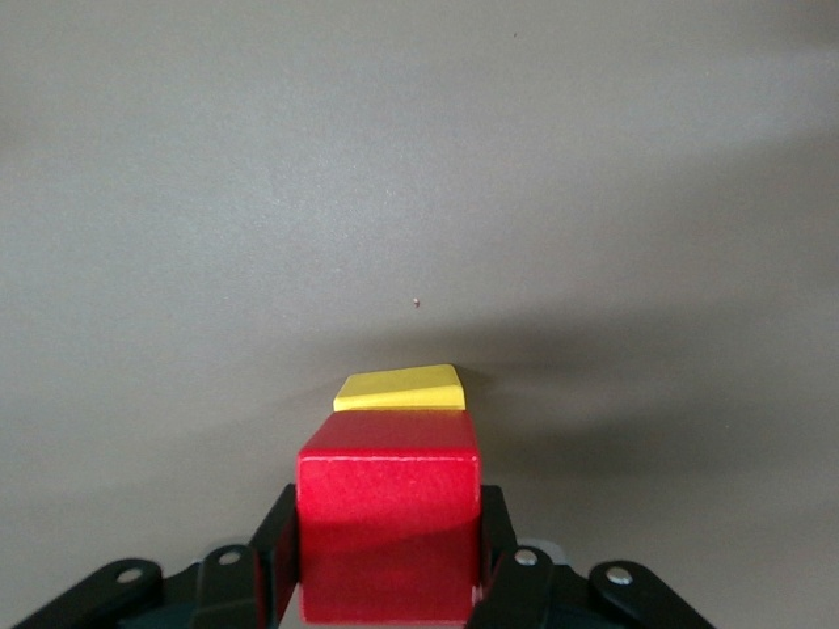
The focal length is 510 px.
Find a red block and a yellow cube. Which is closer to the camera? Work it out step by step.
Red block: at (390, 515), depth ≈ 13.9 cm
Yellow cube: at (400, 388), depth ≈ 20.1 cm
Comparison: 13.9 < 20.1
Answer: red block
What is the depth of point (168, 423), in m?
0.237
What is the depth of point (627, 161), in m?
0.230
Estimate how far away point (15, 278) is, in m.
0.228
